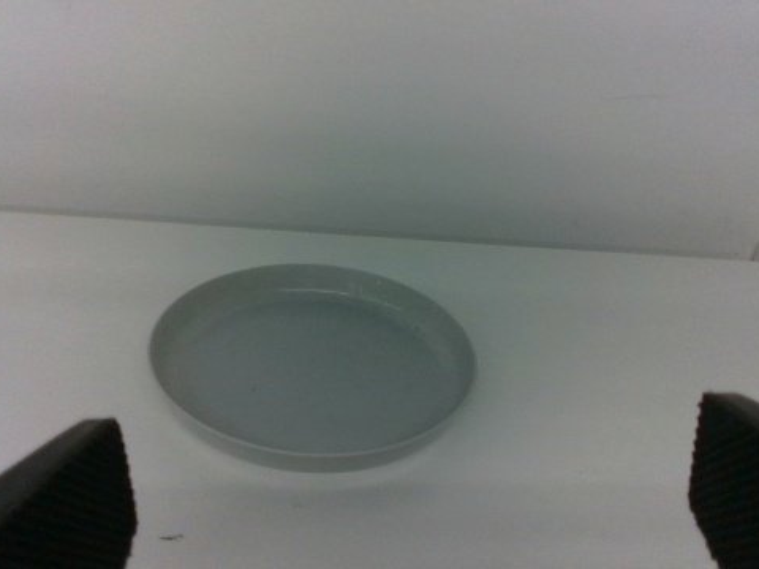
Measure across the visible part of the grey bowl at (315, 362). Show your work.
True size ≈ 18.7 cm
Edge pixels: (154, 367), (475, 367)
Size in pixels = 475 - 154 = 321 px
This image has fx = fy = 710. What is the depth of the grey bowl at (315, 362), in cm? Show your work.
Depth = focal length × true size / size in pixels = 710 × 18.7 / 321 = 41.4 cm
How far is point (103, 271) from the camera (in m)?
0.492
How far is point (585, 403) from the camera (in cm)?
43.3
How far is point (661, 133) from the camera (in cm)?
62.6
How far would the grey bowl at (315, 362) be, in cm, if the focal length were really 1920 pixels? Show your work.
Depth = focal length × true size / size in pixels = 1920 × 18.7 / 321 = 111.9 cm
